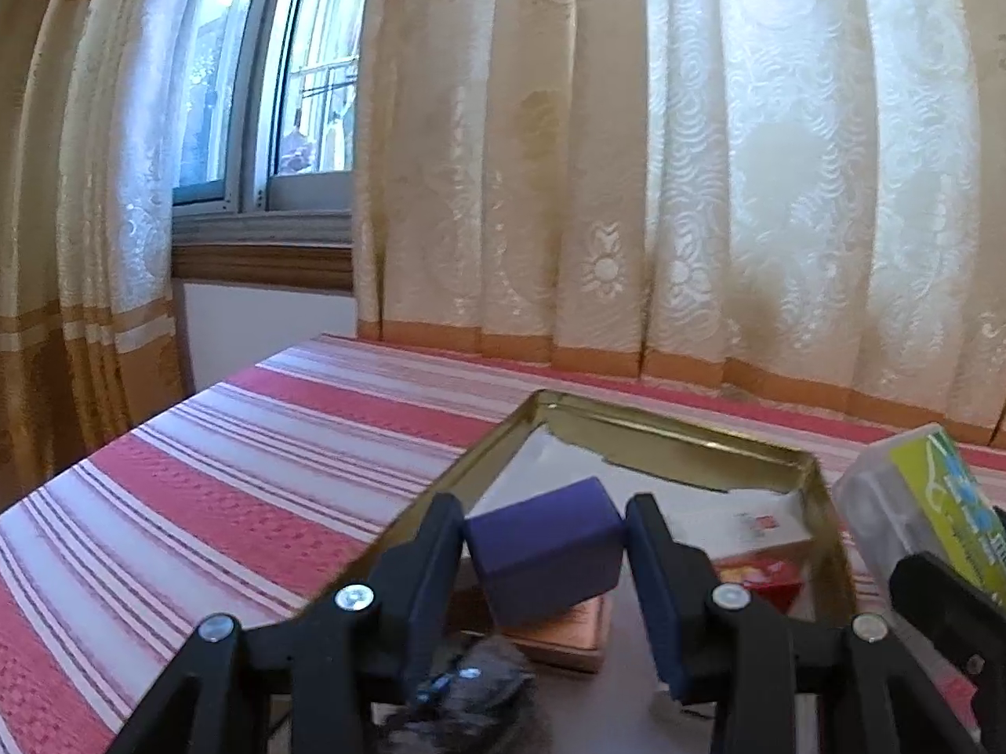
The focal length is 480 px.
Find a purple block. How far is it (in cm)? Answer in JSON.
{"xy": [549, 552], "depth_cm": 10.9}
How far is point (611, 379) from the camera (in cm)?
51.1
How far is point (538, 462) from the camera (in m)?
0.318
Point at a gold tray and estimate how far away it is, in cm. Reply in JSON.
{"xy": [702, 456], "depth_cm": 30.9}
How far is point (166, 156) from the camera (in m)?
0.538
